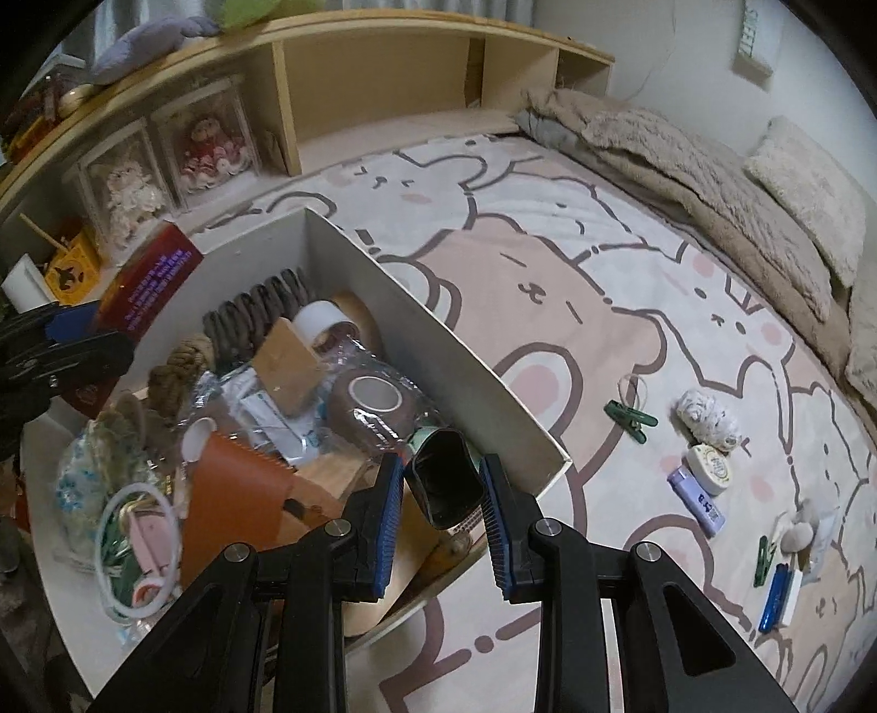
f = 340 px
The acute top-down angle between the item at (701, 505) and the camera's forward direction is 36 degrees.
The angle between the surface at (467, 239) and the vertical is 90 degrees.
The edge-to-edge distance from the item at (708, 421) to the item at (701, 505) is 38mm.
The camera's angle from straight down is 34 degrees.
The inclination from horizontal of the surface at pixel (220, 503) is 28 degrees.
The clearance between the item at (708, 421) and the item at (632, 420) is 44mm.
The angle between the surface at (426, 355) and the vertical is 10 degrees.
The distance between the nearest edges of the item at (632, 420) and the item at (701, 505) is 42mm.
